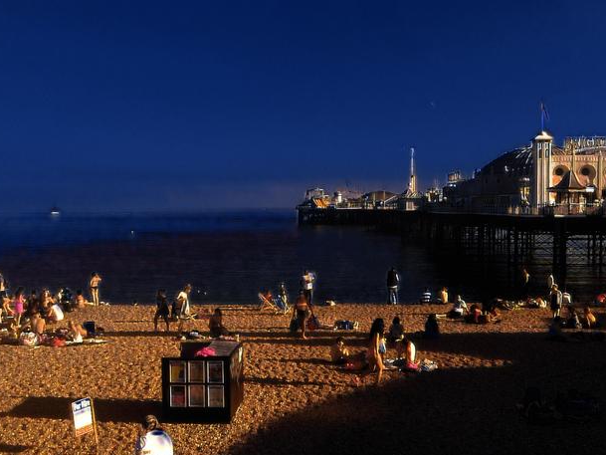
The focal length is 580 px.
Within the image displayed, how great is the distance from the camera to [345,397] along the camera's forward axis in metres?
8.94

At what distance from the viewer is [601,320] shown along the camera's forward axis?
14.9m

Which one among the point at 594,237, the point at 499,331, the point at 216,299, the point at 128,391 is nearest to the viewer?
the point at 128,391

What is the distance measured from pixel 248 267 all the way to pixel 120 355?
99.6 feet

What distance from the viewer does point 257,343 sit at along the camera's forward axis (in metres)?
12.7

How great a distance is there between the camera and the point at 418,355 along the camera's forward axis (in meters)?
11.2

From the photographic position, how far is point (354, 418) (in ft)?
26.7

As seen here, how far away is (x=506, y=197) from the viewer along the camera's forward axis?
58.9m

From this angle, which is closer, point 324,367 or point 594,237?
point 324,367

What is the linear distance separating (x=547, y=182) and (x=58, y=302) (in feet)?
140

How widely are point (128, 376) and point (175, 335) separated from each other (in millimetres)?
3789

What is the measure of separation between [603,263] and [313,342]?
34598 millimetres

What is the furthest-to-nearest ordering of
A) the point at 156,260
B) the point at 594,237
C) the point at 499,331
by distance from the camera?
the point at 156,260
the point at 594,237
the point at 499,331

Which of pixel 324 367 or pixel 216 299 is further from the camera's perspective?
pixel 216 299

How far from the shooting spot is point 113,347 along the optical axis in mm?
12628

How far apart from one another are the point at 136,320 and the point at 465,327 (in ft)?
29.9

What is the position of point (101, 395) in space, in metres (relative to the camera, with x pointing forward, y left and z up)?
(9.27, 3.13, -2.62)

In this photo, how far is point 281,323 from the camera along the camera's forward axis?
15678 mm

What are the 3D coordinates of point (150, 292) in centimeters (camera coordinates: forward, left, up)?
(3026, 776, -331)

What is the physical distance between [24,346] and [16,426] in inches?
203

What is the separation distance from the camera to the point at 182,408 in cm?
794

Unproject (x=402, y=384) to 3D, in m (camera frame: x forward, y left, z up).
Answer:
(9.46, -1.64, -2.58)
